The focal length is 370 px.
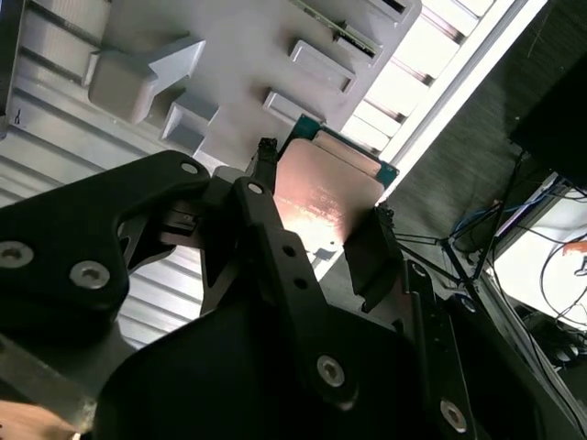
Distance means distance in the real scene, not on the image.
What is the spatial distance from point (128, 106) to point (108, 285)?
0.159 meters

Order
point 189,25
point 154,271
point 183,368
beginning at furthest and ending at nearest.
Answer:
1. point 154,271
2. point 189,25
3. point 183,368

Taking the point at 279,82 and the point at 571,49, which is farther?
the point at 571,49

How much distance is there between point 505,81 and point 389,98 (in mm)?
1014

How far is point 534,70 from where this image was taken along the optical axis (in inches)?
42.88

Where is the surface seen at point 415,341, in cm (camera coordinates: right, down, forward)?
(2.8, 2.8, 8.2)

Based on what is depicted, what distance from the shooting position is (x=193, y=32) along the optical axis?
300 mm

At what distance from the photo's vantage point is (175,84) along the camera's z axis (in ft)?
1.058

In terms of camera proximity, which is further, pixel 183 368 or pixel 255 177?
pixel 255 177

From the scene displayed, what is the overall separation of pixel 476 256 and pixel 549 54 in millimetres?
731

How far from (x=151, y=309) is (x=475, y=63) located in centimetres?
46.0

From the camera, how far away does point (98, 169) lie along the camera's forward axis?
0.377 meters

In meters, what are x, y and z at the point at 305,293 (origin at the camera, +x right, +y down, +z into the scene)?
(0.003, 0.016, 0.076)

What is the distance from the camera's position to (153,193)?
0.294ft

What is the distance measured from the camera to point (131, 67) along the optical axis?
0.611 feet

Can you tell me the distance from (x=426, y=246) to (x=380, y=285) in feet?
4.319

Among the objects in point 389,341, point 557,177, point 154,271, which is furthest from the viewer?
point 557,177

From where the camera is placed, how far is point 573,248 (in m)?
1.275

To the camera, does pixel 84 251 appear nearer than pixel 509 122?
Yes

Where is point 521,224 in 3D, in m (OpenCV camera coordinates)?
(0.779, 0.020, 1.224)

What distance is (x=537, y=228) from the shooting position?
48.51 inches

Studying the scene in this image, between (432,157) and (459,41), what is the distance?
1.014m

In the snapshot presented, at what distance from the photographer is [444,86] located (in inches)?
12.76
